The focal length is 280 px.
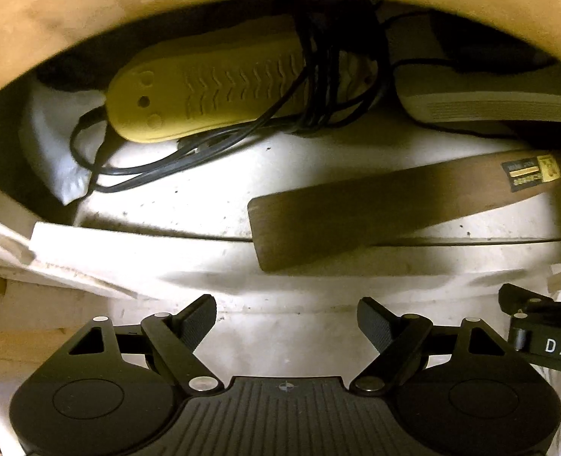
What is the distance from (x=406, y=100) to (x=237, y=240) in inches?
4.26

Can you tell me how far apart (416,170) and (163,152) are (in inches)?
5.15

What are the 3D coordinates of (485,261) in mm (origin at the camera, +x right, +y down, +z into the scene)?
(105, 17, 116)

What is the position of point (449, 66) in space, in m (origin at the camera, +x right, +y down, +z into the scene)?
(0.083, -0.080, 0.103)

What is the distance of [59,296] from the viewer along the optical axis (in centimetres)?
29.2

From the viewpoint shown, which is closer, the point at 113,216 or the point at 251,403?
the point at 251,403

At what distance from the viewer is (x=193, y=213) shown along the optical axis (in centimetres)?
13.5

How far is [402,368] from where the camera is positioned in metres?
0.06

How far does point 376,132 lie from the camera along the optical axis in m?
0.14

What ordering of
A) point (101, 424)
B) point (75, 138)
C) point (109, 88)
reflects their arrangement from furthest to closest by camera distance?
point (75, 138)
point (109, 88)
point (101, 424)

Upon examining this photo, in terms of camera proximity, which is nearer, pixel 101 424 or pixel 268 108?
pixel 101 424

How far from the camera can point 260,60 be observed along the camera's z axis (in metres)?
0.10

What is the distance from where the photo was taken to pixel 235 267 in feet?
0.41

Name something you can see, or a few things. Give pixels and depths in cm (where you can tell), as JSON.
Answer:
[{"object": "wooden handle", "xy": [364, 215], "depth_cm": 11.8}, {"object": "white drawer", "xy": [144, 257]}]

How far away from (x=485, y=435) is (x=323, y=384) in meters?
0.04

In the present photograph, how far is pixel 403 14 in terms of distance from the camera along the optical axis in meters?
0.10

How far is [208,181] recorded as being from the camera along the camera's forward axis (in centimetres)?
14.0

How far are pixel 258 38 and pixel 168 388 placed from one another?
12.3 cm
